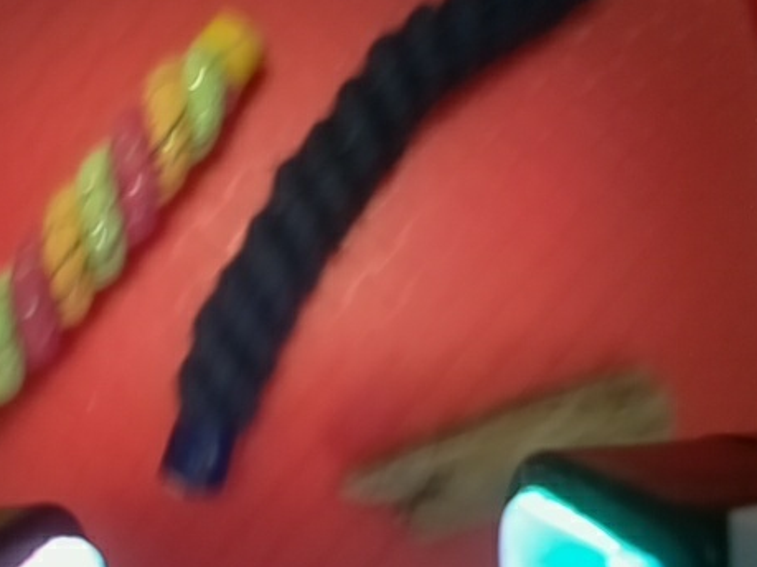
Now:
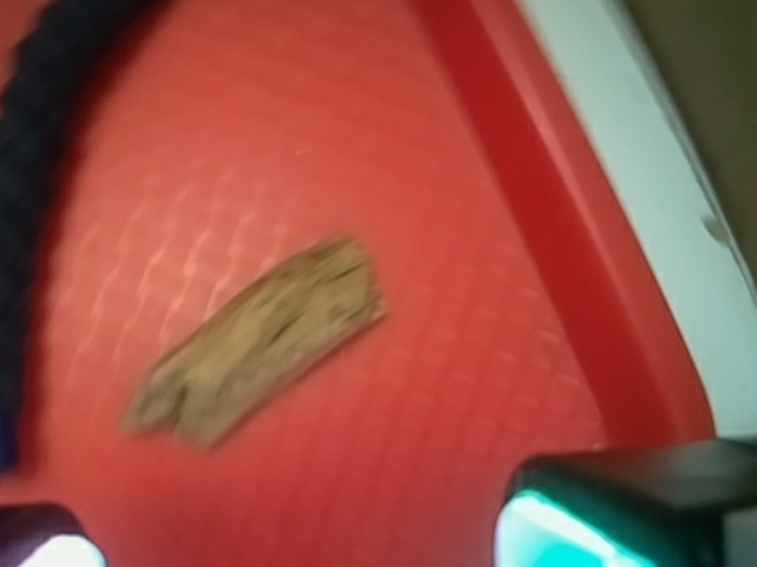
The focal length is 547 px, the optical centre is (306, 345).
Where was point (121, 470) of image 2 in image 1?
[310, 512]
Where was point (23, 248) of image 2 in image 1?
[315, 263]
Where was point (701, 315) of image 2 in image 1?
out of view
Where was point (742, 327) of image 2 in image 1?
out of view
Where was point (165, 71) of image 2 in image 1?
[501, 120]
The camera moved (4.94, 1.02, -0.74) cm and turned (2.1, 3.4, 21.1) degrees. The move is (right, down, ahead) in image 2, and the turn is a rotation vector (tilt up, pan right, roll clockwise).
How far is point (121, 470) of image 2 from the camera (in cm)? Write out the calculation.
In image 1: (310, 512)
Lens distortion: small
Corrected for the turn = (310, 512) rotated by (-2.1, -3.4, -21.1) degrees = (342, 526)
Parallax in x = 342 - 121 = 221 px
Pixels from centre = 342 - 306 = 36 px
Depth = (focal length * move right - pixels from centre * move ahead) / parallax = (547 * 4.94 - 36 * (-0.74)) / 221 = (2702.18 - (-26.64)) / 221 = 2728.82 / 221 = 12.3 cm
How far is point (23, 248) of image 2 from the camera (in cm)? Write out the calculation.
In image 1: (315, 263)
Lens distortion: small
Corrected for the turn = (315, 263) rotated by (-2.1, -3.4, -21.1) degrees = (257, 291)
Parallax in x = 257 - 23 = 234 px
Pixels from centre = 257 - 306 = -49 px
Depth = (focal length * move right - pixels from centre * move ahead) / parallax = (547 * 4.94 - (-49) * (-0.74)) / 234 = (2702.18 - 36.26) / 234 = 2665.92 / 234 = 11.4 cm
